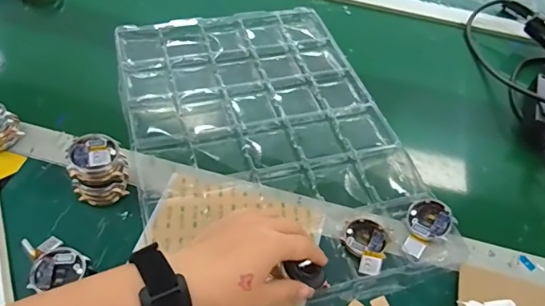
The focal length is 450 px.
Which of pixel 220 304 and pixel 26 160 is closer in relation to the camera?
pixel 220 304

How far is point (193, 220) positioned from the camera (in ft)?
1.488

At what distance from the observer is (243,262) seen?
34.6cm

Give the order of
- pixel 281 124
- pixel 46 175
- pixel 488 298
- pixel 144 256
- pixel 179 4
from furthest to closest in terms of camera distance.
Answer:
pixel 179 4, pixel 281 124, pixel 46 175, pixel 488 298, pixel 144 256

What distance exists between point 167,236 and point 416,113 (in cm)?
36.2

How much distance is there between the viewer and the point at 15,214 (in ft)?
1.453

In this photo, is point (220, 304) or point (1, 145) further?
point (1, 145)

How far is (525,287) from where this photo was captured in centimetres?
42.8

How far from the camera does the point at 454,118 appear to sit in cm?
60.1

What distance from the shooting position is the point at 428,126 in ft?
1.932

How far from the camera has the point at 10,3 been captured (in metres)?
0.690

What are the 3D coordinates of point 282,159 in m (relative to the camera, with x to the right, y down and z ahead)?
(0.011, 0.008, 0.507)

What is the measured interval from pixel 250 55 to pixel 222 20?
8.6cm

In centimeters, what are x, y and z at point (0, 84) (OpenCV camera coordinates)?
(-43.5, -11.0, 72.0)

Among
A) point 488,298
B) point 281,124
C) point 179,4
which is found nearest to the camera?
point 488,298

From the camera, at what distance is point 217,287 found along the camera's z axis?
1.104ft

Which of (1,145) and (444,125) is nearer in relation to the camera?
(1,145)

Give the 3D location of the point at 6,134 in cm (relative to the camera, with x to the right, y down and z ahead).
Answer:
(-28.2, -2.0, 47.6)

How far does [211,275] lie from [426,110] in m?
0.396

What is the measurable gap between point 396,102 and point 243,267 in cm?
36.2

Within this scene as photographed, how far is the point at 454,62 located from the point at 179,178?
1.434ft

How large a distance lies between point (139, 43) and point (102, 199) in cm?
26.7

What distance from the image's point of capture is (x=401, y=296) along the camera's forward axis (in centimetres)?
42.4
